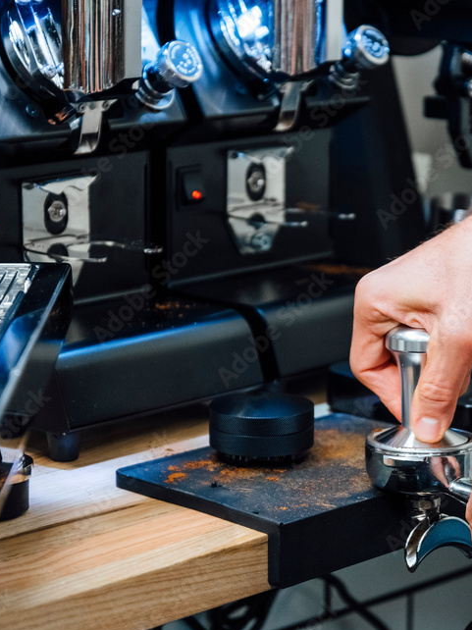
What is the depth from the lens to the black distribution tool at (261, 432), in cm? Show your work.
Edges: (209, 427), (314, 427)
Physical span across the line of sight ≈ 5.8 cm
Apparent span = 314 − 209 = 105 px
Focal length ≈ 2290 px
Distance from the camera = focal length × physical span / apparent span = 2290 × 5.8 / 105 = 126.5 cm
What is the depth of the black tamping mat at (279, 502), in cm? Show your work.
Edges: (127, 489), (385, 423)
Physical span across the line of sight ≈ 14.4 cm
Apparent span = √((385 − 127)² + (489 − 423)²) = 266 px
Distance from the camera = focal length × physical span / apparent span = 2290 × 14.4 / 266 = 124.0 cm
